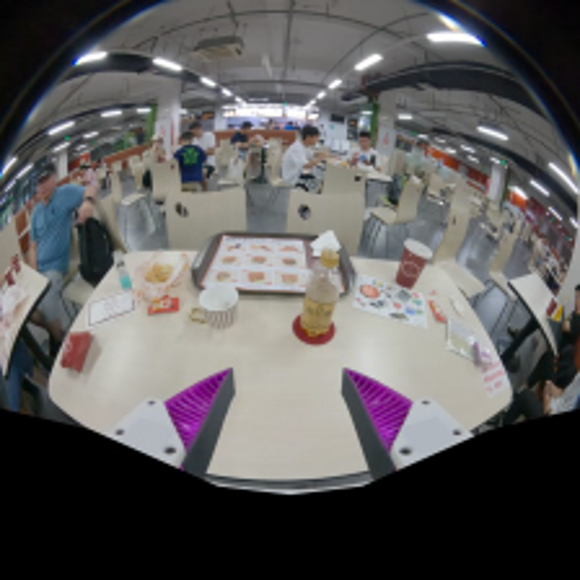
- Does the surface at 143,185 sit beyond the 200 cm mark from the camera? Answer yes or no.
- Yes
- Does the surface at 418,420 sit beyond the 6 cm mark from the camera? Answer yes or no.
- Yes
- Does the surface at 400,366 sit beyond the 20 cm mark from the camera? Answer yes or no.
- Yes
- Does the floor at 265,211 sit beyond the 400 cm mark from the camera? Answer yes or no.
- No
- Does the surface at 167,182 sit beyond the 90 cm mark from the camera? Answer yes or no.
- Yes
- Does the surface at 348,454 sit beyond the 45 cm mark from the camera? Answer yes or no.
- No
